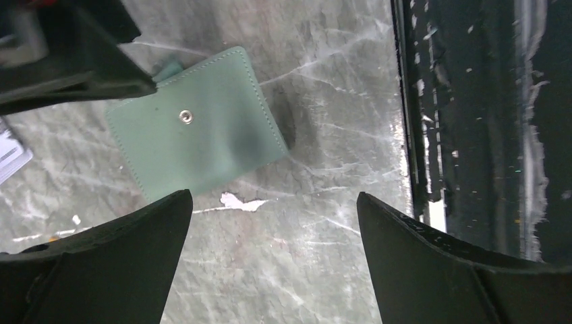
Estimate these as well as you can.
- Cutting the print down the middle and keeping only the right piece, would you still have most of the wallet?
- No.
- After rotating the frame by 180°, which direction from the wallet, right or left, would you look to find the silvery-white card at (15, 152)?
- Right.
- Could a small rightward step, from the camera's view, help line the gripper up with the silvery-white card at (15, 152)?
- No.
